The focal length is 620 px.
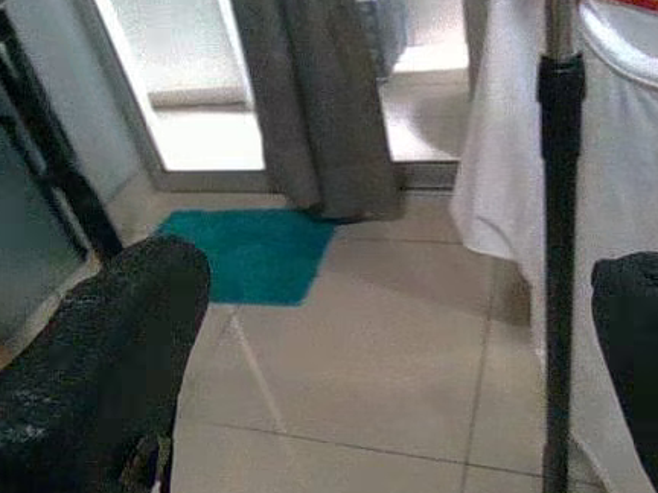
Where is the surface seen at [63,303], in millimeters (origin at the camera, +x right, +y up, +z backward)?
(-34, -7, -80)

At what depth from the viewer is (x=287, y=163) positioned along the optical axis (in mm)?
1322

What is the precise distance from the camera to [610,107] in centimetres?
43.0

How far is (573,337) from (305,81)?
0.82m

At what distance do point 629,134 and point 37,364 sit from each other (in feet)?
1.49

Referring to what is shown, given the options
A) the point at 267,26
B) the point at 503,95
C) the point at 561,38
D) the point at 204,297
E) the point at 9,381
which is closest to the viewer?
the point at 9,381

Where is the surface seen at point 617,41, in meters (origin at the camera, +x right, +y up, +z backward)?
(0.197, 0.140, -0.409)

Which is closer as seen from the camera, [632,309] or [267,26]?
[632,309]

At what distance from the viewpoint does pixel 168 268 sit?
8.5 centimetres

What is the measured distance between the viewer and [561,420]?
615mm

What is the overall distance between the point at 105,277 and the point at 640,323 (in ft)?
0.24

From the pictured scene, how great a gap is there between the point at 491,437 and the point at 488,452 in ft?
0.09

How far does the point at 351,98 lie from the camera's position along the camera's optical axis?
1.21 meters

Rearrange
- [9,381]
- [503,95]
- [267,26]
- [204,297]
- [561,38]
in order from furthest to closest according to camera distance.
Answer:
1. [267,26]
2. [503,95]
3. [561,38]
4. [204,297]
5. [9,381]

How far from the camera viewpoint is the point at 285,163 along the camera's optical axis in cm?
132.3

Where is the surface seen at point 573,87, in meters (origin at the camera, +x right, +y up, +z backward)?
(0.161, 0.105, -0.397)

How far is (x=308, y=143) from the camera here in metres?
1.30

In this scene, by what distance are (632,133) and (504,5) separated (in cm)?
15.0

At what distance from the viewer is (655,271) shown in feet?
0.27

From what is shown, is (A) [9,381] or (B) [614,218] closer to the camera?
(A) [9,381]

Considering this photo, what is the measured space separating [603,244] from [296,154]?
88.6cm

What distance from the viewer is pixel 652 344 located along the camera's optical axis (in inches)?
3.25

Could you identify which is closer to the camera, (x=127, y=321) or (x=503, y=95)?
(x=127, y=321)
